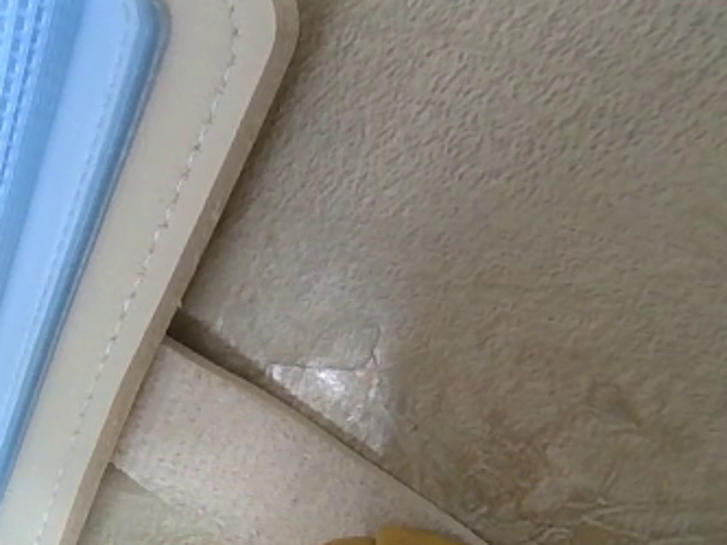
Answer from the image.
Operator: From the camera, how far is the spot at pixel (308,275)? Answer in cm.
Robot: approx. 8.5 cm
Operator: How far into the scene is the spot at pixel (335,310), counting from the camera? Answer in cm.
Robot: approx. 8.5 cm
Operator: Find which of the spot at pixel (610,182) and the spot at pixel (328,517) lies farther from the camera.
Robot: the spot at pixel (328,517)
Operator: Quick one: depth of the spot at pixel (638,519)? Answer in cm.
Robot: approx. 8.0 cm
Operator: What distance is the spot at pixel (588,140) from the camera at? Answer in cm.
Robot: approx. 6.9 cm
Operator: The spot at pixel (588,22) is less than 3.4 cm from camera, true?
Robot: no
